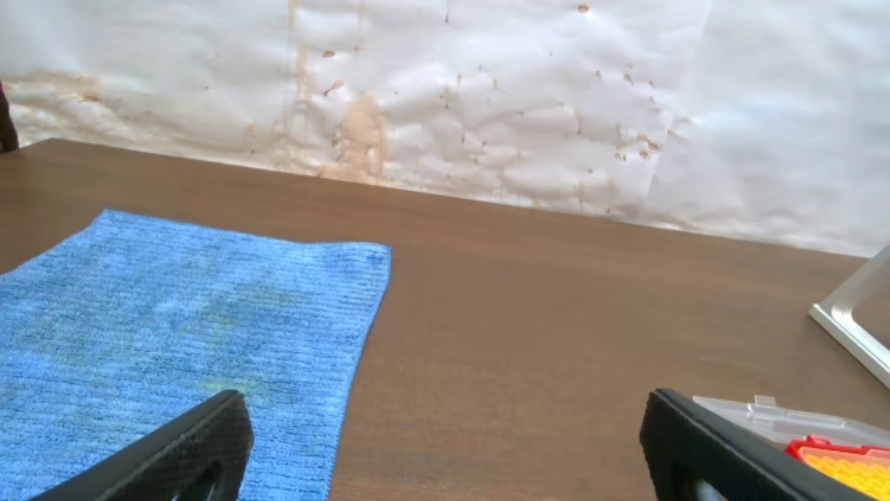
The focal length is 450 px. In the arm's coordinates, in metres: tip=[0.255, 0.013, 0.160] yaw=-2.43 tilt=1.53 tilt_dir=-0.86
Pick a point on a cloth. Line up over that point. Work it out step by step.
Cloth: pixel (164, 312)
Where the gripper would land: below the image
Gap right in the image ≈ -0.197 m
Gap up in the image ≈ 0.192 m
Image right, in the arm's axes = (cos(yaw), sin(yaw)) = (cos(-2.43), sin(-2.43)) = (-0.757, -0.653)
Image up, in the arm's axes = (-sin(yaw), cos(yaw)) = (0.653, -0.757)
Move = gap right * image right + gap up * image up = -0.197 * (-0.757, -0.653) + 0.192 * (0.653, -0.757) = (0.275, -0.017) m
New position = tip + move = (0.255, 0.013) + (0.275, -0.017) = (0.530, -0.004) m
Distance to move = sqrt(0.275^2 + (-0.017)^2) = 0.276 m
Already lined up (within 0.02 m)? 0.276 >= 0.02, so no
